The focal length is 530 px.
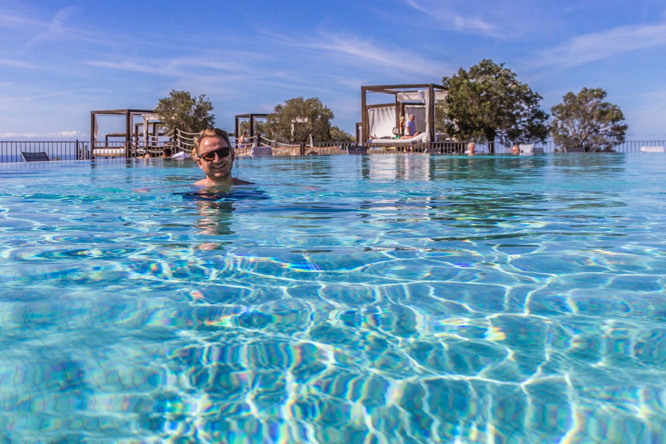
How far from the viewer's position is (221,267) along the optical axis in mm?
3259

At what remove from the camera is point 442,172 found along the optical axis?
12727 millimetres

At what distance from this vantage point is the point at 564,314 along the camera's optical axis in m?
2.36

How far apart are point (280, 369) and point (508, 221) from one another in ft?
12.6

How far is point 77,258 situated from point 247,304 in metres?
1.63

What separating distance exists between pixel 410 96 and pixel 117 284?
26979mm

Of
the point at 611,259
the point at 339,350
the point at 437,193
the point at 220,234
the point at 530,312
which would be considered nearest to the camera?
the point at 339,350

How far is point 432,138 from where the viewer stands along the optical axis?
28.6 metres

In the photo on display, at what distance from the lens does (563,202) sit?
6.76m

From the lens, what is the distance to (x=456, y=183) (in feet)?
32.5

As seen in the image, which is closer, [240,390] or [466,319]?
[240,390]

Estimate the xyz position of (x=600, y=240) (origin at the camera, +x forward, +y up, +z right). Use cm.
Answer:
(404, -14, 203)

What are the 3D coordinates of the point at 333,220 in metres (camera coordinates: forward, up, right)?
(5.27, 0.02, 0.00)

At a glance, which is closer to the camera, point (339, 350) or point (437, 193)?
point (339, 350)

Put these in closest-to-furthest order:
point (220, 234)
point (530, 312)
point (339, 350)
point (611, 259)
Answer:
point (339, 350)
point (530, 312)
point (611, 259)
point (220, 234)

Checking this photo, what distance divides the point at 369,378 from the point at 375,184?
25.6ft

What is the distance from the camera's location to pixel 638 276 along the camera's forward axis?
301 cm

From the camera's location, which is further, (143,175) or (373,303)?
(143,175)

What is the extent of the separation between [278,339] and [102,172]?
13.8m

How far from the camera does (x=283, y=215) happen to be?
564 centimetres

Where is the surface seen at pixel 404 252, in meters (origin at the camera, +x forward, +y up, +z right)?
(3.67, -0.21, 0.49)

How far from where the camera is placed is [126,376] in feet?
5.89

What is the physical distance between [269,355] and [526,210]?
4792 millimetres
